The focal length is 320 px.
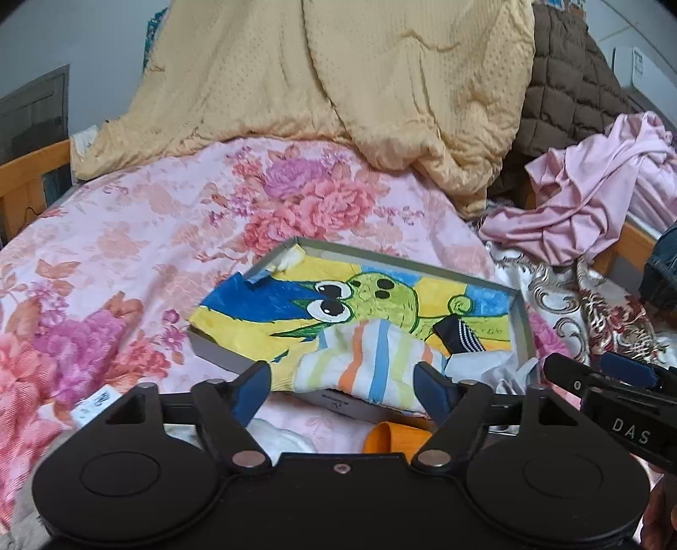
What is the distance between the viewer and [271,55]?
66.6 centimetres

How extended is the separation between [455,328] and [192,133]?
0.702 meters

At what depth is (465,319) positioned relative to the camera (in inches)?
15.17

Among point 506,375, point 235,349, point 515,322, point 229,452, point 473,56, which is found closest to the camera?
point 229,452

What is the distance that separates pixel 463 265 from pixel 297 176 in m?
0.364

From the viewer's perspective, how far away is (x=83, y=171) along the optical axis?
0.473 meters

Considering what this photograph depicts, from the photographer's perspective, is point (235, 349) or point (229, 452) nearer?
point (229, 452)

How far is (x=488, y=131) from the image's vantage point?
0.581 metres

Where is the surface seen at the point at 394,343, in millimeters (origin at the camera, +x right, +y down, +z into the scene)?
(41, 42, 248)

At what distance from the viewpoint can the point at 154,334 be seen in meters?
0.298

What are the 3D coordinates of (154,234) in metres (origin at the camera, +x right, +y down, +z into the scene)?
(-0.289, -0.088, 0.420)

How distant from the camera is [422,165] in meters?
0.631

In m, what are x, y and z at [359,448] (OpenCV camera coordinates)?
(0.015, 0.134, 0.246)

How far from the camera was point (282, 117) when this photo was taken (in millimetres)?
630

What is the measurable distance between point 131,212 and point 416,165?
0.570m

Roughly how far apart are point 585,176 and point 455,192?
0.922ft

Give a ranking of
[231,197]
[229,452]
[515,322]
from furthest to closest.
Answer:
[231,197], [515,322], [229,452]

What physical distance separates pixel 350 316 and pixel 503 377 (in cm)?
19.1

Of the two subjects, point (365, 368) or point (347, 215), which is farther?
point (347, 215)

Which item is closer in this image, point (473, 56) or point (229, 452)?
point (229, 452)

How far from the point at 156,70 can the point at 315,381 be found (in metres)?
1.094

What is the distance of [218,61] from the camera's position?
2.160 feet

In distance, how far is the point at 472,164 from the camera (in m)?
0.601
